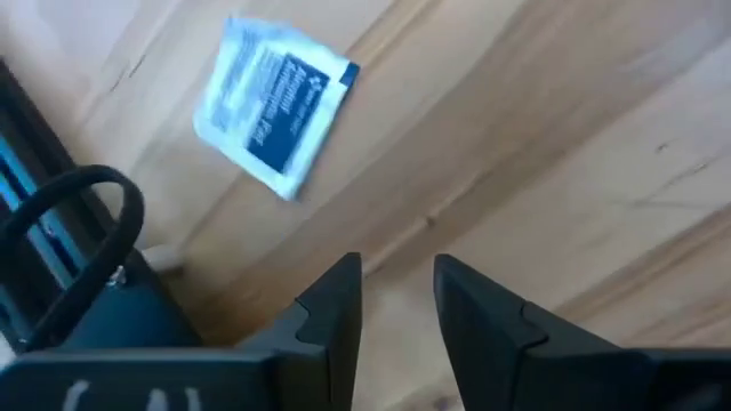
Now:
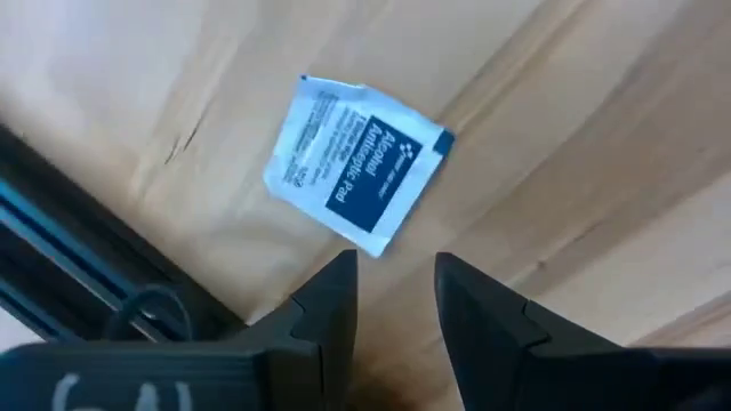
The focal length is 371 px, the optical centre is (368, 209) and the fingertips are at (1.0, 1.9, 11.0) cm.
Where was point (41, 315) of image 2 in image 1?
out of view
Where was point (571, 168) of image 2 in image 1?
[461, 110]
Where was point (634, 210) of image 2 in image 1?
[517, 165]
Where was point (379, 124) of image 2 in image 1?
[293, 60]
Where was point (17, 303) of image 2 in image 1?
out of view
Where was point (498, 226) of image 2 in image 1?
[394, 168]
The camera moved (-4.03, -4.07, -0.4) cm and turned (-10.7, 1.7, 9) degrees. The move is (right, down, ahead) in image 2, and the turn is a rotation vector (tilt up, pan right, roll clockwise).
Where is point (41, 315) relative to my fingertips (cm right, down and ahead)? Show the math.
Same point in image 1: out of view, so can't triangulate
Depth ≈ 17.0 cm
Right of the camera ≈ -15.2 cm
Down from the camera ≈ 5.0 cm
Offset = (right, down, depth) − fingertips = (-15.2, 5.0, 17.0) − (1.0, 1.9, 11.0) = (-16.2, 3.1, 6.0) cm
Would the fingertips close on that exact spot? no
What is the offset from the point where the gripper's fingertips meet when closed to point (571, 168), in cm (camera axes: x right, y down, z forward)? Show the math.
Same point in image 1: (461, 110)
Lens distortion: small
With the camera's turn undone = (461, 110) rotated by (10.7, -1.7, -9) degrees = (433, 18)
Disparity in y = 18 − 168 = -150 px
Pixels from centre = 18 − 209 = -191 px
Depth = (focal length × move down − pixels from centre × move ahead) / disparity = (371 × (-4.07) − (-191) × (-0.4)) / (-150) = (-1509.97 − 76.4) / (-150) = -1586.37 / (-150) = 10.6 cm
Right of the camera = (x − centre x) × depth / focal length = (571 − 368) × 10.6 / 371 = 5.8 cm
Down from the camera = (y − centre y) × depth / focal length = (168 − 209) × 10.6 / 371 = -1.2 cm
Offset = (right, down, depth) − fingertips = (5.8, -1.2, 10.6) − (1.0, 1.9, 11.0) = (4.8, -3.1, -0.4) cm
Would the fingertips close on that exact spot? no
